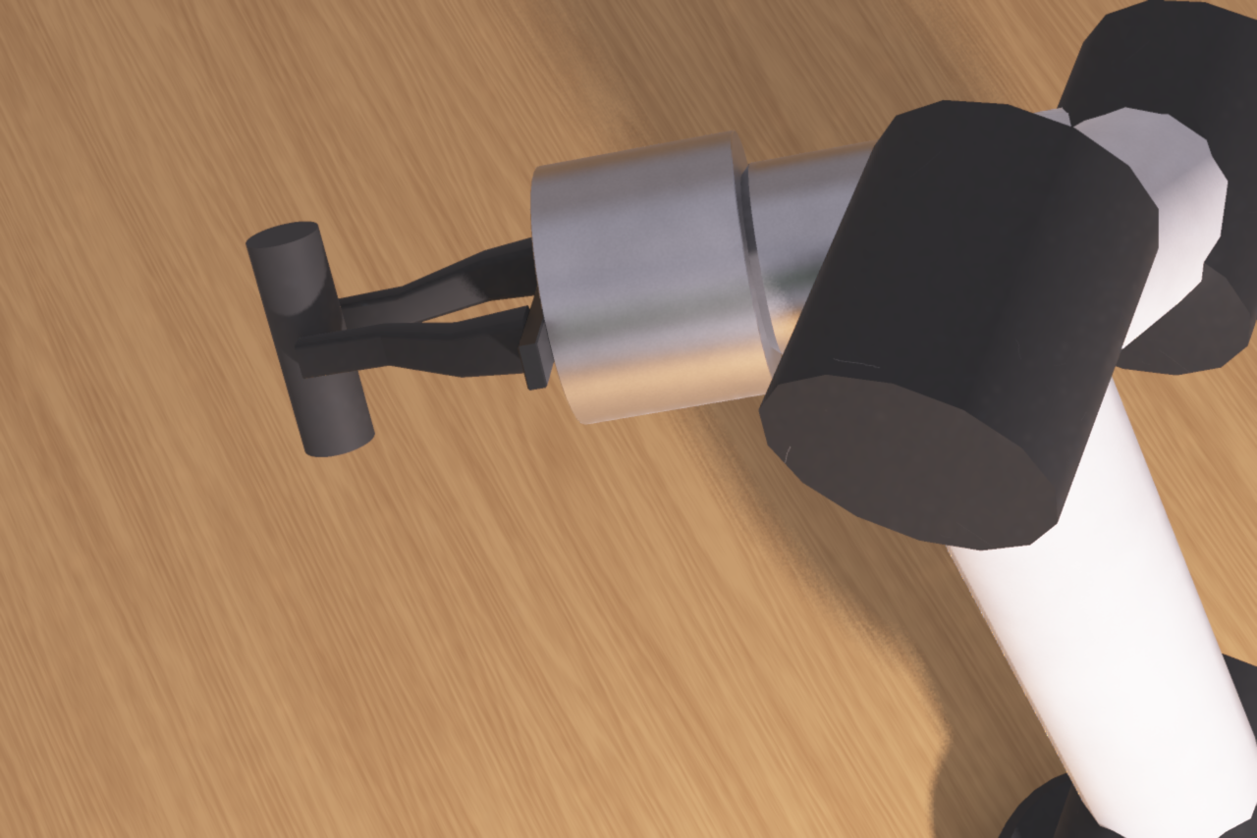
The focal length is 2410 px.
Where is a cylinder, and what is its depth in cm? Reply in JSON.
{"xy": [302, 314], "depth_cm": 75.8}
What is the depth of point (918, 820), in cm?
95.7
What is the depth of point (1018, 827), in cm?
92.0
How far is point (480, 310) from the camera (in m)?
1.056
